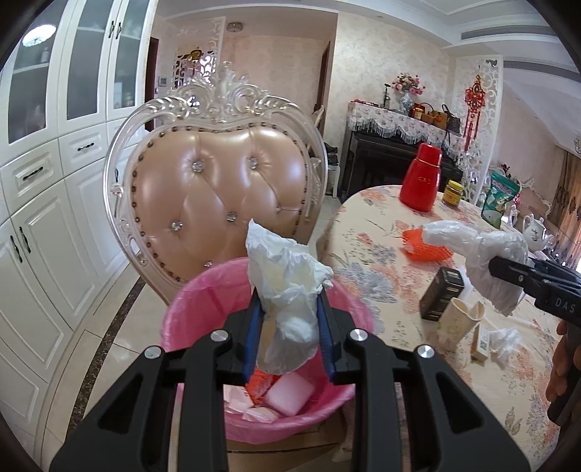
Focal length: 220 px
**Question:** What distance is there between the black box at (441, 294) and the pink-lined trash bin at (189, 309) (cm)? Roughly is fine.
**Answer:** Just about 35 cm.

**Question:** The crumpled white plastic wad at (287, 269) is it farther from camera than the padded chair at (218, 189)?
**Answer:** No.

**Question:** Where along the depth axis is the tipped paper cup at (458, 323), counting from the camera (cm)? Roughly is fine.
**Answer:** The camera is 22 cm from the tipped paper cup at (458, 323).

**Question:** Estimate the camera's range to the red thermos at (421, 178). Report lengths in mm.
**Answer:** Looks like 646 mm.

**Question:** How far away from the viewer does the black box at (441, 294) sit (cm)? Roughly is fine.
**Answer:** 27 cm from the camera.

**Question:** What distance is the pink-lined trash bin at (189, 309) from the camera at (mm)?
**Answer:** It's 260 mm away.

